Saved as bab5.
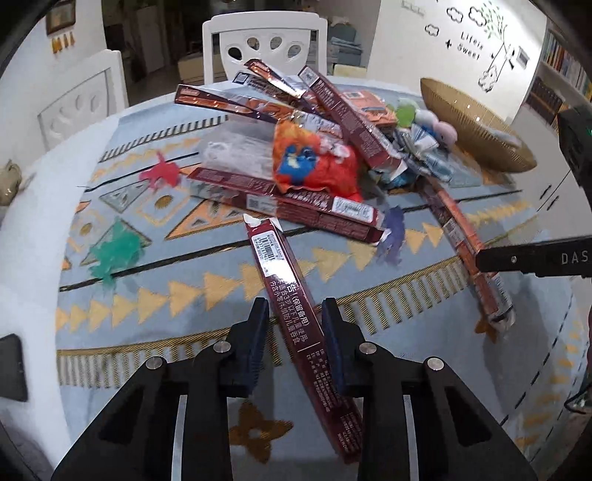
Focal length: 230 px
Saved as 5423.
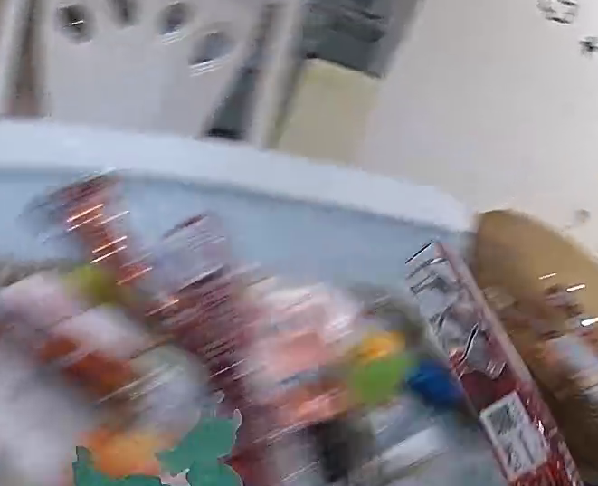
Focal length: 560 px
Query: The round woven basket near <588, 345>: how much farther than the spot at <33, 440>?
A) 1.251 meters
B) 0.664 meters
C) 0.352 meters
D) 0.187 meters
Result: D)
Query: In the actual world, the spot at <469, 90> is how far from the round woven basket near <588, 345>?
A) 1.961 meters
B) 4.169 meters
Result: A)
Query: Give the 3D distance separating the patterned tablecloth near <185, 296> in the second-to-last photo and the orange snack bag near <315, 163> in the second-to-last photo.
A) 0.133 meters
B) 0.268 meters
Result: A)
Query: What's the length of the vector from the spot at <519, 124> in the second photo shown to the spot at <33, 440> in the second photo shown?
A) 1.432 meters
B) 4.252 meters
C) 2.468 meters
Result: C)
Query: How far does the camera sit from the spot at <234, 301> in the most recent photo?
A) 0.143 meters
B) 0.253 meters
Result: B)
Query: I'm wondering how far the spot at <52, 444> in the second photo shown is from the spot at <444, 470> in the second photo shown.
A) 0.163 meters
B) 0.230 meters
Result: B)
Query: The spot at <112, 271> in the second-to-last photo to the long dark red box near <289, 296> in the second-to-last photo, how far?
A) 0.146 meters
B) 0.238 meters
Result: A)
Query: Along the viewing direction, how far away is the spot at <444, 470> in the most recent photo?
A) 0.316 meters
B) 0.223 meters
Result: A)
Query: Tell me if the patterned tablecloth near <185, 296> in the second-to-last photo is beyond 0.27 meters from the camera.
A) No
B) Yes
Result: A)
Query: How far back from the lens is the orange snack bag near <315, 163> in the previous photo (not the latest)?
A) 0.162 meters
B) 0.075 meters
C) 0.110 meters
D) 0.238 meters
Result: A)
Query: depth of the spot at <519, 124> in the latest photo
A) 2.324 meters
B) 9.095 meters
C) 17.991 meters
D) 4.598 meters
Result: A)
